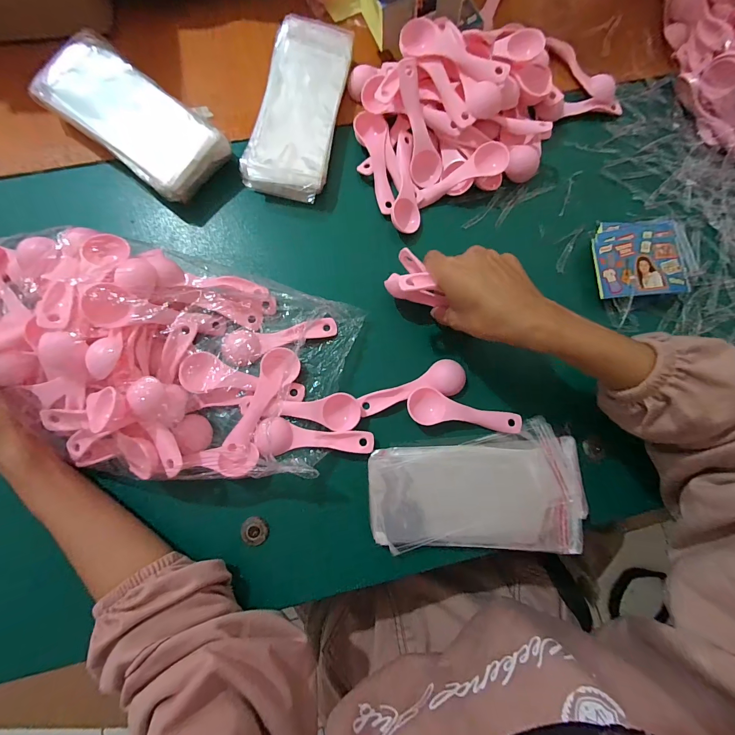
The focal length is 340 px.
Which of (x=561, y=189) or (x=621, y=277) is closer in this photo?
(x=621, y=277)

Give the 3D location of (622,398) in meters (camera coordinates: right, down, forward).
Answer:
(0.194, 0.023, 0.260)

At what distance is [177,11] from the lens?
1.293ft

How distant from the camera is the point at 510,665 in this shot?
26.8 cm

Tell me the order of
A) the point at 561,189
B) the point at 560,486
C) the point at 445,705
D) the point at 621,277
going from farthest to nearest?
1. the point at 561,189
2. the point at 621,277
3. the point at 560,486
4. the point at 445,705

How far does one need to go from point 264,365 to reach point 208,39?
401 mm

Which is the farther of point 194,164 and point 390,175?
point 390,175

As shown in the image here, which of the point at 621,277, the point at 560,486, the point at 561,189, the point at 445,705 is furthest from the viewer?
the point at 561,189

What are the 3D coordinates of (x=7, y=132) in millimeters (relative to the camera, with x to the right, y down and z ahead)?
(-391, -255, 372)

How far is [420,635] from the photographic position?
0.360 m

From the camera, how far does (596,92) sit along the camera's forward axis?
0.410m

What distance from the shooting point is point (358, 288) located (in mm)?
365

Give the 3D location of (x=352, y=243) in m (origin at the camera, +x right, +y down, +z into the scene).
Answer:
(-0.016, -0.137, 0.375)

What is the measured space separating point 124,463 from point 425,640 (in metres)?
0.341

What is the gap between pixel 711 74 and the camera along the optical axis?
0.388 metres

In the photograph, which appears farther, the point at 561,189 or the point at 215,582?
the point at 561,189

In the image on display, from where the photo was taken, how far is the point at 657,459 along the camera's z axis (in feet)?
0.998

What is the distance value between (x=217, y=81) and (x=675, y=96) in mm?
557

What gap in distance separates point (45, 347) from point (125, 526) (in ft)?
0.541

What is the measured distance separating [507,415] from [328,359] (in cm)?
18.7

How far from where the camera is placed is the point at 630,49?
429 mm

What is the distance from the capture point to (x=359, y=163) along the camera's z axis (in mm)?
383

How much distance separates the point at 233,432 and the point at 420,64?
410 millimetres
